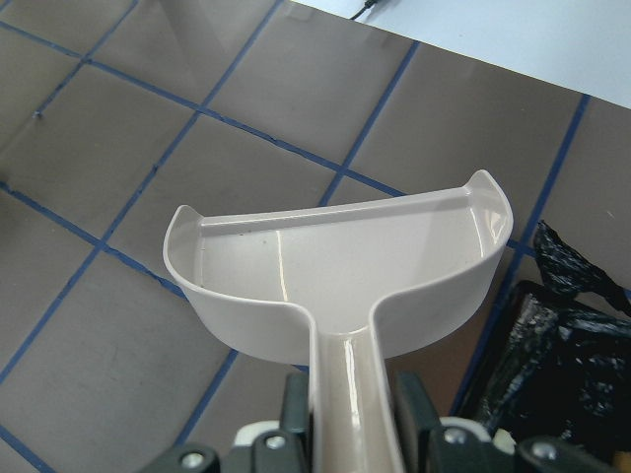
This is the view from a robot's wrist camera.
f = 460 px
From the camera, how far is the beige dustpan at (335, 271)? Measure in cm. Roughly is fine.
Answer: 26cm
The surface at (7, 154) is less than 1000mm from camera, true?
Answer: yes
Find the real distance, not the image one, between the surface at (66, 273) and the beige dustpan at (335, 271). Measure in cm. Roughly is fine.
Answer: 48cm
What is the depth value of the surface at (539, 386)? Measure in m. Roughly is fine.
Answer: 0.41m
